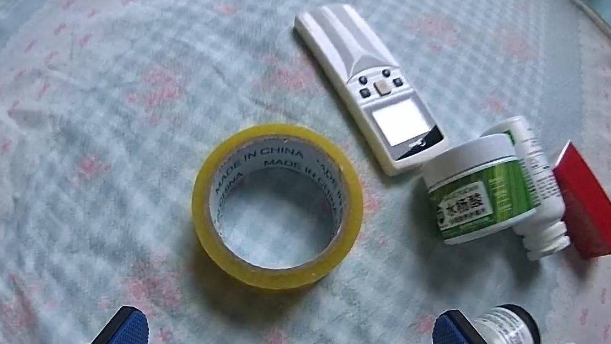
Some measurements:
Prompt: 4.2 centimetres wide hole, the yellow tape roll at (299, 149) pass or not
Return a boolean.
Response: False

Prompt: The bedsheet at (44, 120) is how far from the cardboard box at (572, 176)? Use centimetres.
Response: About 44.2 centimetres

